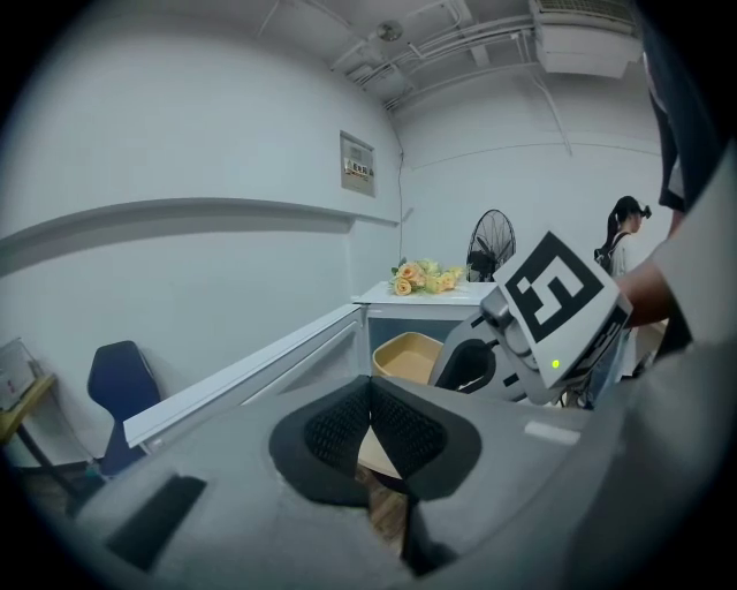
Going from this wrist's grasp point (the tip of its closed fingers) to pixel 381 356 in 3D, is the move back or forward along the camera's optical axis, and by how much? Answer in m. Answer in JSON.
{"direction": "forward", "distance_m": 0.150}

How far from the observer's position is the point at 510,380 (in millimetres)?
105

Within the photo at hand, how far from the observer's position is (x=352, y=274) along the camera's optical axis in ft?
5.358

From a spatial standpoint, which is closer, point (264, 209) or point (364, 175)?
point (264, 209)

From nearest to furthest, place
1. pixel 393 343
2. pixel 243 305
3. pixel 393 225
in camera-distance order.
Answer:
pixel 393 343
pixel 243 305
pixel 393 225

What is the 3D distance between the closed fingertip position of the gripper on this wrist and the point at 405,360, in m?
0.205

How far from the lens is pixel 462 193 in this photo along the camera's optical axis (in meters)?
1.471

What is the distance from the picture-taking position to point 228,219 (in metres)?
0.849

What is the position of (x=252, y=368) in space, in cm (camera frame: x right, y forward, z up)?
(-10.7, 13.6, -6.9)

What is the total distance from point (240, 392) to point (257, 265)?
1139 millimetres

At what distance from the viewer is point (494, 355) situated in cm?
12.6

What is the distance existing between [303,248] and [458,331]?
130.8 centimetres

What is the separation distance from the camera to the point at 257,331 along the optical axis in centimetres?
106.7

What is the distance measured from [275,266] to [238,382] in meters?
1.173

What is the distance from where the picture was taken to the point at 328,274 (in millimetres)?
1476

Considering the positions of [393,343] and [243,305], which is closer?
[393,343]

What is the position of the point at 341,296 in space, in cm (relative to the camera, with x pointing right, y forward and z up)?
(-25.3, 160.1, -3.4)

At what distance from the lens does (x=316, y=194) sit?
111.9 cm

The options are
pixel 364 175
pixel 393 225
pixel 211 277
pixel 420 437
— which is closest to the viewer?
pixel 420 437

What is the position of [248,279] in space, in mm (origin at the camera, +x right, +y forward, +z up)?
(-780, 996, 88)

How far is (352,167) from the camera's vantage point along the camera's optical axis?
1.356 meters

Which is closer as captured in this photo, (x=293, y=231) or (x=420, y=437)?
(x=420, y=437)

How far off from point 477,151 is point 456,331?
205.7 centimetres

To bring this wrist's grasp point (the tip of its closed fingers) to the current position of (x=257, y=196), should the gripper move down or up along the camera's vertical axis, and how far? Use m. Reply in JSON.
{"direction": "up", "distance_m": 0.616}

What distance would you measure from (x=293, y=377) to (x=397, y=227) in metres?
2.010

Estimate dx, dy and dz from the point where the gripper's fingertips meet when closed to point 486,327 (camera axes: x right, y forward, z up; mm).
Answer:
(103, 34, 21)

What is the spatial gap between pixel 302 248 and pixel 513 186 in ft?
6.322
